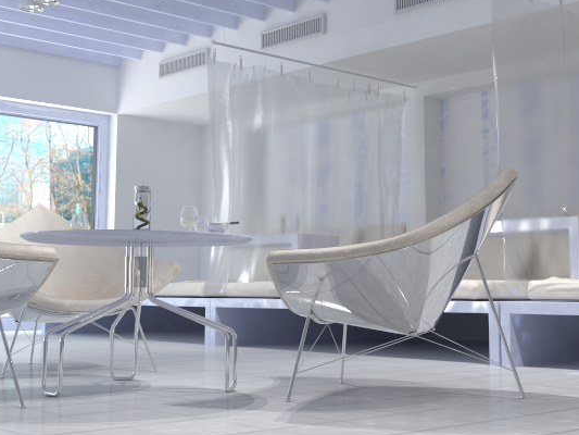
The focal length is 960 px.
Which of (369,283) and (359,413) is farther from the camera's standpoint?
(369,283)

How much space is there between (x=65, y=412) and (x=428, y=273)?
3.79 feet

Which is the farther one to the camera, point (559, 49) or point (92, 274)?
point (559, 49)

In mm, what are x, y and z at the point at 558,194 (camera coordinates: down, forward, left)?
(-121, 4930, -1382)

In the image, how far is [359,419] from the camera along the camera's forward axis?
2.64 metres

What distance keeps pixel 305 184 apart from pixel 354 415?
161 inches

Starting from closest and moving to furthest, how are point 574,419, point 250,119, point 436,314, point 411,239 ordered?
1. point 574,419
2. point 411,239
3. point 436,314
4. point 250,119

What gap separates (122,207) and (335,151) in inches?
111

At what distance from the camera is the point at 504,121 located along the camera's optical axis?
466 cm

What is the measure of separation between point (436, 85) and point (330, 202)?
1372mm

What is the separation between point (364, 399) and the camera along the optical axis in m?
3.12

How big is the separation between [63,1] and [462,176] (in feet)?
10.9

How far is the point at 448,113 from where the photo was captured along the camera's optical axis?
301 inches

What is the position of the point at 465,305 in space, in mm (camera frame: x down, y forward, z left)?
(420, 4678, -850)

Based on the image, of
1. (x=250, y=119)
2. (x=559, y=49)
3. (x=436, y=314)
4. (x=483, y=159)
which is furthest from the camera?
(x=483, y=159)

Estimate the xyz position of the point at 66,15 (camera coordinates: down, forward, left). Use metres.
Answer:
(-1.59, 7.52, 1.75)

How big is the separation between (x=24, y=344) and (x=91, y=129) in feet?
16.3

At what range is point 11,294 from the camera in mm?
2869

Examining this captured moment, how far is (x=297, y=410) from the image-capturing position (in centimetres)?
283

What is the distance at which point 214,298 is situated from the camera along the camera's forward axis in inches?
242

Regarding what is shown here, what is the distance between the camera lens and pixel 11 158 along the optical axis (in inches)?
403

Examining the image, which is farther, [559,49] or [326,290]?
[559,49]

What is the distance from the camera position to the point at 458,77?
7329mm
